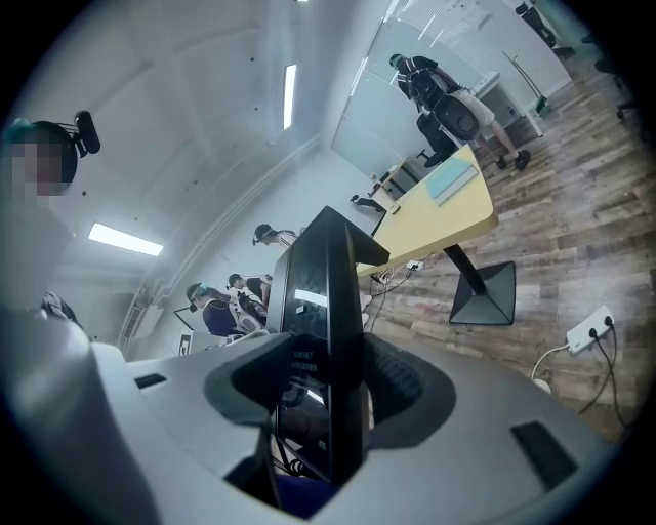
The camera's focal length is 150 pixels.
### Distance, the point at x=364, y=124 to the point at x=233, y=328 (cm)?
403 centimetres

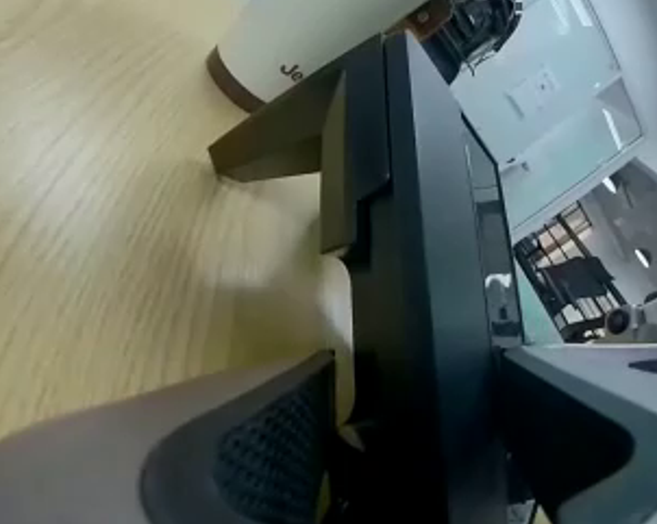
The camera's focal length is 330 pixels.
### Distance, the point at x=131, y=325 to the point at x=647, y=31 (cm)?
392 centimetres

